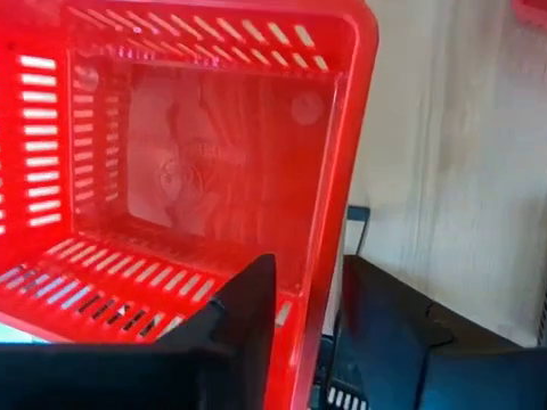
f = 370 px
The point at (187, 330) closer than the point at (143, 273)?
yes
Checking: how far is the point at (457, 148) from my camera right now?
about 25.8 cm
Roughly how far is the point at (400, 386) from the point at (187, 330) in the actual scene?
about 4.1 cm
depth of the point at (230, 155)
about 16.8 cm
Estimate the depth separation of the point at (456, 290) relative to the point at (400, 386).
about 21.2 cm
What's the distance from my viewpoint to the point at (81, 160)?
about 18.2 cm
